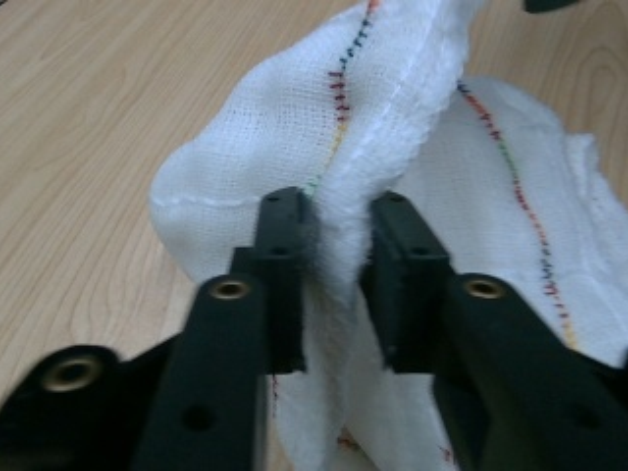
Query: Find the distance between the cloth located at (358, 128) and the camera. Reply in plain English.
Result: 3.8 inches from the camera.
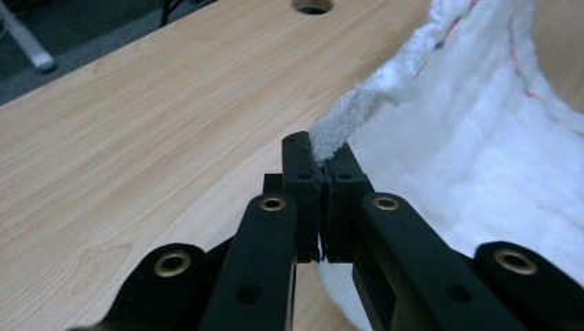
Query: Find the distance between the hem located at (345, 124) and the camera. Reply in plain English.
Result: 3.8 inches from the camera.
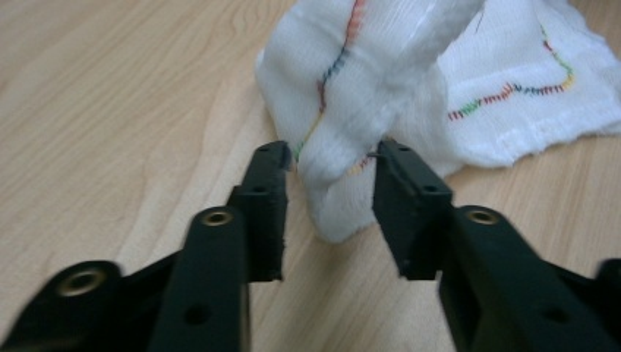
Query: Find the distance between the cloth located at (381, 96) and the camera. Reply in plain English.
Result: 3.8 inches from the camera.
